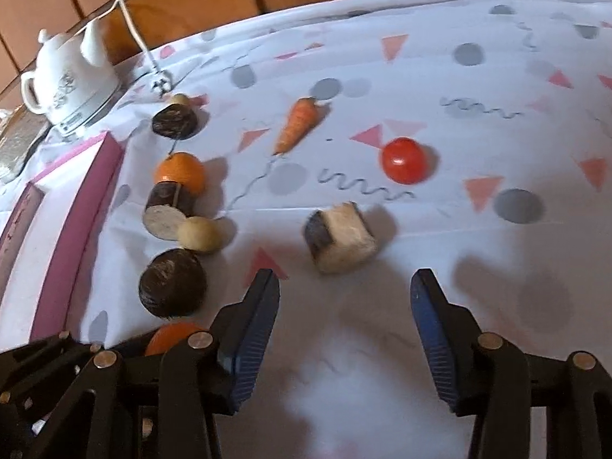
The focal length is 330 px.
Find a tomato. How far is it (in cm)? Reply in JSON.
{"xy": [403, 161], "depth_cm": 20.2}
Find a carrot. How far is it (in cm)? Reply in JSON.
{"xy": [299, 124], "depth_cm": 26.5}
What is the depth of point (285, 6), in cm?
44.2
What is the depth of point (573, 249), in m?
0.150
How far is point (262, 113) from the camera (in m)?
0.307
